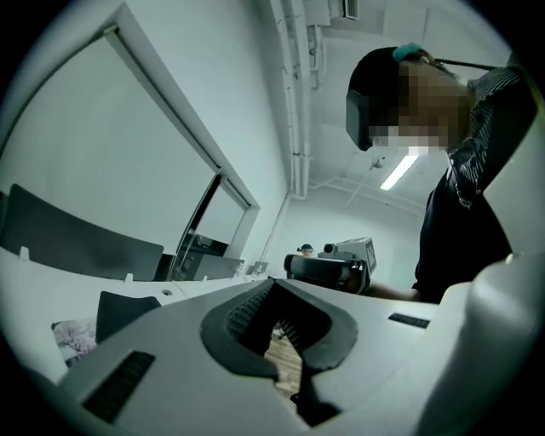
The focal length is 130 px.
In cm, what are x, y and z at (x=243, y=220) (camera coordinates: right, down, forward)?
(-43.1, 4.6, 183.4)

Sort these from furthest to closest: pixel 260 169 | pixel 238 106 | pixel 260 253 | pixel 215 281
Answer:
1. pixel 260 253
2. pixel 260 169
3. pixel 215 281
4. pixel 238 106

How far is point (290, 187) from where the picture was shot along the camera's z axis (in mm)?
2899

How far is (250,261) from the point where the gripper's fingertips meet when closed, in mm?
2087

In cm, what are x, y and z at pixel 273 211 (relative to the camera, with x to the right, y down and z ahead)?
(1.8, -10.2, 242.4)

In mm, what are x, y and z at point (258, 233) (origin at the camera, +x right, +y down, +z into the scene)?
(-229, 268, 2029)

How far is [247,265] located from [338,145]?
2689 mm

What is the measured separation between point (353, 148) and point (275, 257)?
2696 millimetres

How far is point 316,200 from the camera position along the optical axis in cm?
303.5

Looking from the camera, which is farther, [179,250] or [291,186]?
[291,186]

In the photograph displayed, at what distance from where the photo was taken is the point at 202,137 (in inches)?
30.81

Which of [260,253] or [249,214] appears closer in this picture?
[249,214]

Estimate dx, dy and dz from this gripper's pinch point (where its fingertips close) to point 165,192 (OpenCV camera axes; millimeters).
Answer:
(-739, -218, 613)

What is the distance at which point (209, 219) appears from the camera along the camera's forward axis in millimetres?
1264

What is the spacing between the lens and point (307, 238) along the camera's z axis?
2.766 meters

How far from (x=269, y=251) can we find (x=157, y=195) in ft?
7.271

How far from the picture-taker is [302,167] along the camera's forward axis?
2189mm

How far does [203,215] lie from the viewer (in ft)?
3.864

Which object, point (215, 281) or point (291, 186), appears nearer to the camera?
point (215, 281)

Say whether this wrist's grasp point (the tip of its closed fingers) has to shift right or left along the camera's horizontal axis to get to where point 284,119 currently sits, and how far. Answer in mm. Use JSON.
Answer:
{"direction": "right", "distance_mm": 156}

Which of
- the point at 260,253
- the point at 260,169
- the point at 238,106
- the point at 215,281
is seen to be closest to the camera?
the point at 238,106

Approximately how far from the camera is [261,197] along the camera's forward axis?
177.0 cm

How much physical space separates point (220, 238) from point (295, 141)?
5.459 ft

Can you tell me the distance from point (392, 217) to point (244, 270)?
146.15 inches

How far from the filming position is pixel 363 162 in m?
2.152

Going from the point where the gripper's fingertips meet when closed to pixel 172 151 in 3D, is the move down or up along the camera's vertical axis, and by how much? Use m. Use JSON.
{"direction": "up", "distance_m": 0.489}

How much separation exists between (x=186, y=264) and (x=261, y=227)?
1221 millimetres
